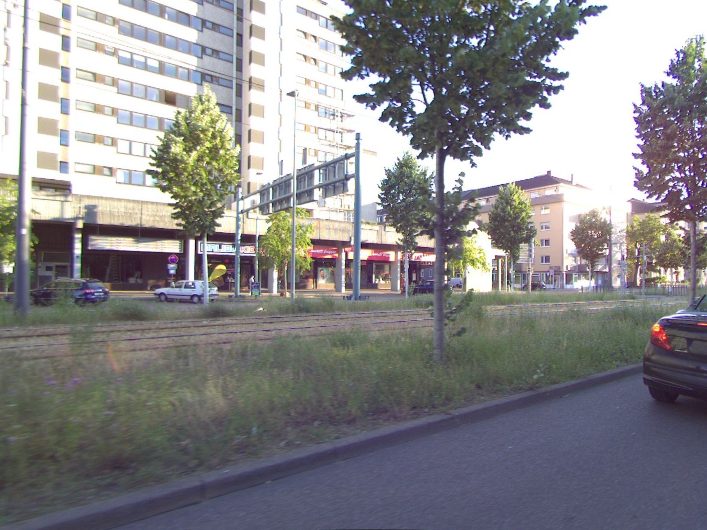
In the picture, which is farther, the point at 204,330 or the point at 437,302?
the point at 204,330

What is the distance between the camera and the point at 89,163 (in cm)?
4163

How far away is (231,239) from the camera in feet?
122

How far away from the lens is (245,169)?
47.8 meters

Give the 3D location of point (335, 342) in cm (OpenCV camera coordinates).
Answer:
(-32, 133, 785)

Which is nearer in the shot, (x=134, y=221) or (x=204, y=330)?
(x=204, y=330)

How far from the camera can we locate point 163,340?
326 inches

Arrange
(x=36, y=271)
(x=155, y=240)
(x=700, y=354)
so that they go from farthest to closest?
(x=36, y=271) → (x=155, y=240) → (x=700, y=354)

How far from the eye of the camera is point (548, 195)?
7148 cm

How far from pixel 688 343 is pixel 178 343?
270 inches

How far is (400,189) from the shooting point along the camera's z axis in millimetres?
21056

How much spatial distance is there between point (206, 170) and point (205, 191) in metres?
0.78

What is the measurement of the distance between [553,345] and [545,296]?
1971 centimetres

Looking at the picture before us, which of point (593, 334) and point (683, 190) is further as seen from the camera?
point (683, 190)

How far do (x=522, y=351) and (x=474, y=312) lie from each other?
4497 millimetres

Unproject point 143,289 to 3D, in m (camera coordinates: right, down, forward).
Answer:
(-16.36, 1.81, 34.87)

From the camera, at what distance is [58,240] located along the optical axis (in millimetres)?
35229

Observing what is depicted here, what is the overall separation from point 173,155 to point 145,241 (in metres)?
22.1

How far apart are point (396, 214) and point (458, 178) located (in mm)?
15633

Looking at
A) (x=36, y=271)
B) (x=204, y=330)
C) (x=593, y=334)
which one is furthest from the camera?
(x=36, y=271)

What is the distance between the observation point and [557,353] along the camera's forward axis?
236 inches

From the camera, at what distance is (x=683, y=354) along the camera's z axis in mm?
4264

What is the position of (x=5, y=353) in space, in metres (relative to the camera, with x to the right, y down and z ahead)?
(-4.82, 1.19, 6.30)
